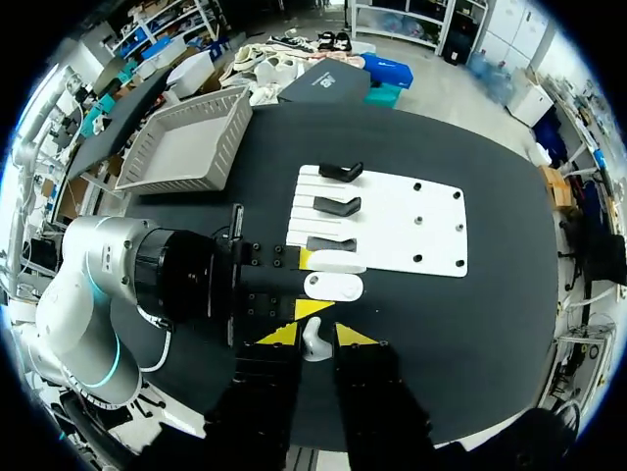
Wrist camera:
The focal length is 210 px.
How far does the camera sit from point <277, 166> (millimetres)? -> 353 millimetres.
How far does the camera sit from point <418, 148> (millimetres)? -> 337 millimetres.
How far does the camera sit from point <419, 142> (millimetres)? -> 340 millimetres.
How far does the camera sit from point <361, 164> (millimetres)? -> 286 millimetres.
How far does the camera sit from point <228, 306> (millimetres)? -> 163 millimetres.
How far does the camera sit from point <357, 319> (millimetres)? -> 289 millimetres.
